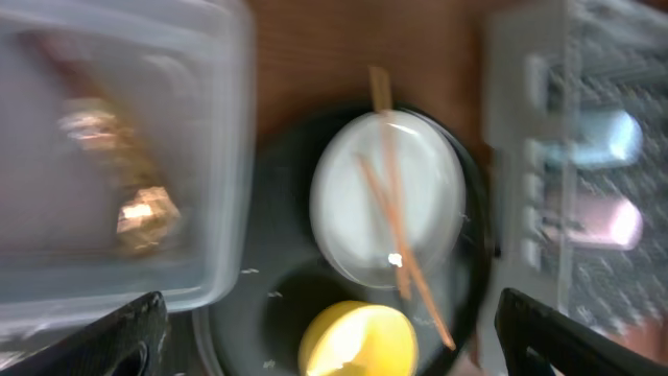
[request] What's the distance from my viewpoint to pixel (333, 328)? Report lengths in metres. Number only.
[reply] 0.313
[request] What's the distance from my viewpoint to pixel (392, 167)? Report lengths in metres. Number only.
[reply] 0.377
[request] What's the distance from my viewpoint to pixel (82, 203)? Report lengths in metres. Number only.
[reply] 0.250
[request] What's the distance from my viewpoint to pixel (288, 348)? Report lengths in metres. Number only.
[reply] 0.335
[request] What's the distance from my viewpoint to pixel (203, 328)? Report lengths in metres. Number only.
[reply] 0.292
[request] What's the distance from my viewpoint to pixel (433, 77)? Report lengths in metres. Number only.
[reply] 0.404
